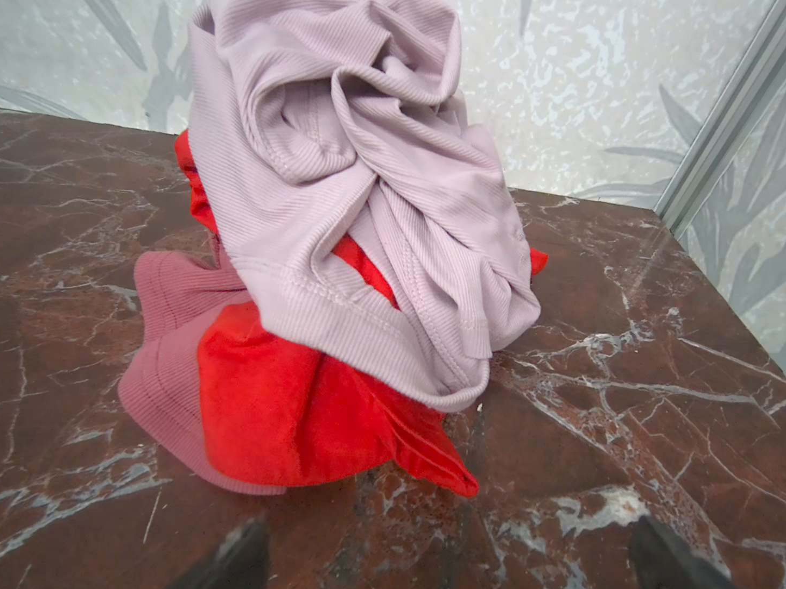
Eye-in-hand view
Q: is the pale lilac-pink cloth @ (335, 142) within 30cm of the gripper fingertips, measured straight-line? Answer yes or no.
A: Yes.
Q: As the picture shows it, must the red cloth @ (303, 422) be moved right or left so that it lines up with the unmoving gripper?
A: right
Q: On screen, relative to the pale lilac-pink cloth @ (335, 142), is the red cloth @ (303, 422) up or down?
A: down
